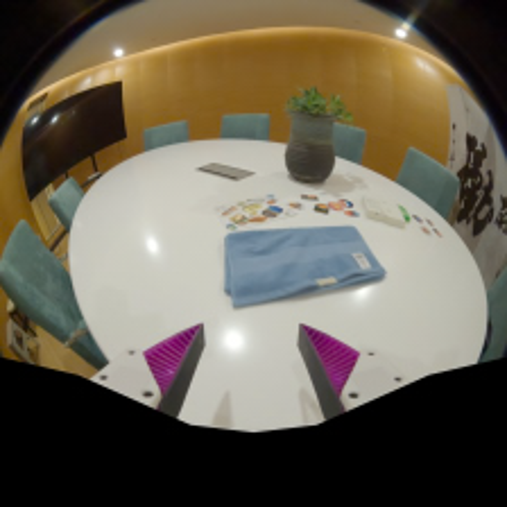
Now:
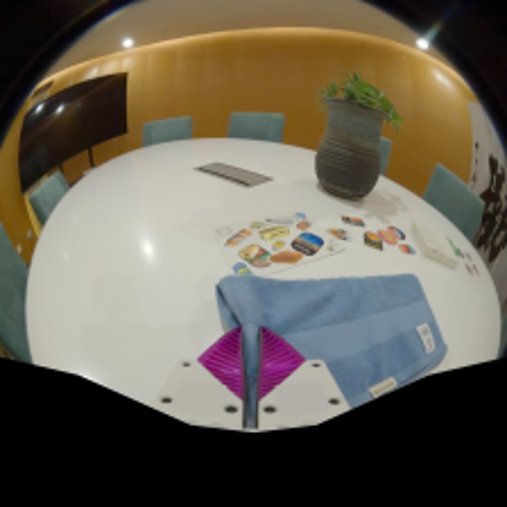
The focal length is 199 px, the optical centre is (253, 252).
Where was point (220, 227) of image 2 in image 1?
[218, 206]
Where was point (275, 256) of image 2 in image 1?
[250, 219]
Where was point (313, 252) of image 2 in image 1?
[275, 216]
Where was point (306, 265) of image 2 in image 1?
[269, 223]
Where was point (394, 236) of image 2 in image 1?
[342, 205]
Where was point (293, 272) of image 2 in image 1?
[259, 226]
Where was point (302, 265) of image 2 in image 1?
[266, 223]
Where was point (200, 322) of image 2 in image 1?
[208, 251]
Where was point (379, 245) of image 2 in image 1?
[325, 211]
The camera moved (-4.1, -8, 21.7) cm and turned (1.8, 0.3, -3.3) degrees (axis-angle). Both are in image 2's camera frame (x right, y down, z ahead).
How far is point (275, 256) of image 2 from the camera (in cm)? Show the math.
Same point in image 1: (250, 219)
Lens distortion: small
Corrected for the turn = (250, 219) rotated by (-1.8, -0.3, 3.3) degrees = (251, 225)
Parallax in y = 225 - 256 = -31 px
Pixels from centre = 225 - 252 = -27 px
Depth = (focal length * move down - pixels from centre * move ahead) / parallax = (199 * (-8) - (-27) * 21.7) / (-31) = (-1592 - (-585.9)) / (-31) = -1006.1 / (-31) = 32.5 cm
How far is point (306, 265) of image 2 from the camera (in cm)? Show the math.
Same point in image 1: (269, 223)
Lens distortion: small
Corrected for the turn = (269, 223) rotated by (-1.8, -0.3, 3.3) degrees = (269, 230)
Parallax in x = 269 - 306 = -37 px
Pixels from centre = 269 - 253 = 16 px
Depth = (focal length * move right - pixels from centre * move ahead) / parallax = (199 * (-4.1) - 16 * 21.7) / (-37) = (-815.9 - 347.2) / (-37) = -1163.1 / (-37) = 31.4 cm
